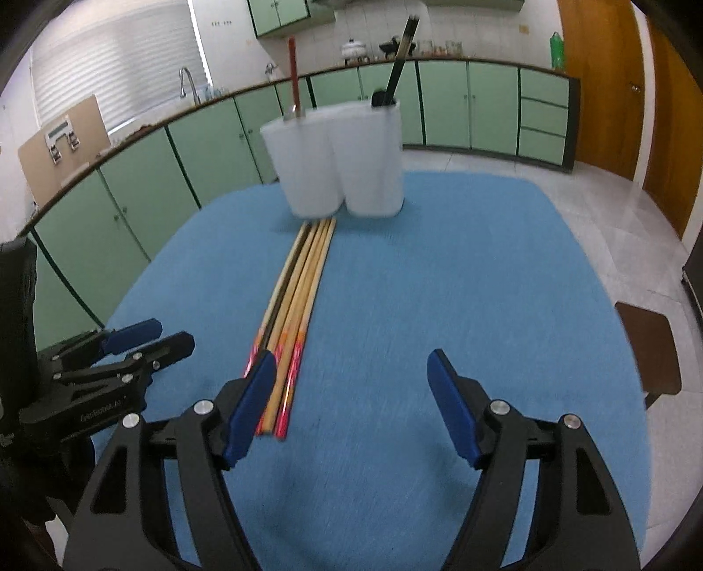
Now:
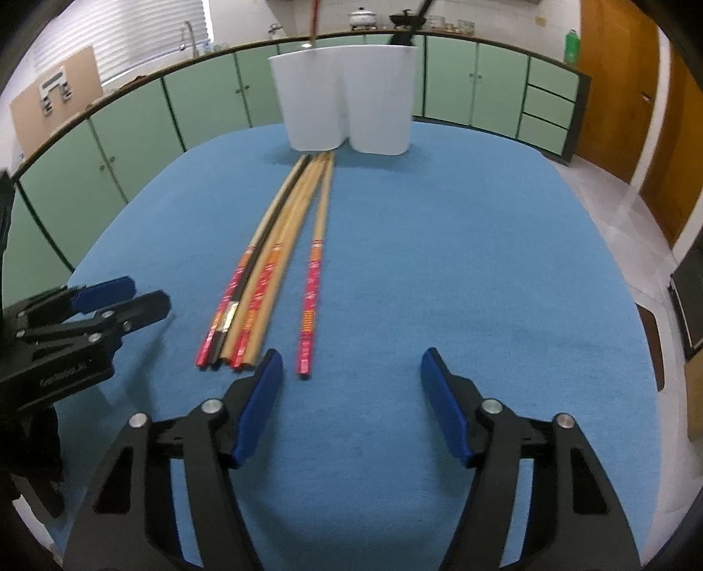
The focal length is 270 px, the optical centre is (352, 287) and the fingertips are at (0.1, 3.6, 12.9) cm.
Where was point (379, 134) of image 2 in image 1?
[373, 197]
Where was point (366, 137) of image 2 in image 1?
[361, 201]
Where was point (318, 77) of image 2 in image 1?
[310, 147]
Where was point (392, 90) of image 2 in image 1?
[379, 154]
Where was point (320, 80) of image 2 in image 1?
[312, 150]
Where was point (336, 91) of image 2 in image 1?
[328, 158]
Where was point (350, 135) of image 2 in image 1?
[346, 199]
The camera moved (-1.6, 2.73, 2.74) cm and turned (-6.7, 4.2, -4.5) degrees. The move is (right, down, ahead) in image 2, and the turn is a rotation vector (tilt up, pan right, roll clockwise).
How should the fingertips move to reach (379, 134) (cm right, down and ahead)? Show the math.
In image 1: (373, 197)
Lens distortion: too large to triangulate
Depth by eye ~ 24.4 cm
Right of the camera ~ 2.8 cm
Down from the camera ~ -15.8 cm
From the fingertips = (right, down, depth) - fingertips = (2.8, -15.8, 24.4) - (0.1, 3.6, 12.9) = (2.7, -19.4, 11.5) cm
Would closing now pinch that exact spot? no
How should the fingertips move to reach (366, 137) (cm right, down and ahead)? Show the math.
In image 1: (361, 201)
Lens distortion: too large to triangulate
Depth by eye ~ 25.1 cm
Right of the camera ~ 1.5 cm
Down from the camera ~ -15.8 cm
From the fingertips = (right, down, depth) - fingertips = (1.5, -15.8, 25.1) - (0.1, 3.6, 12.9) = (1.4, -19.4, 12.2) cm
Would closing now pinch that exact spot? no
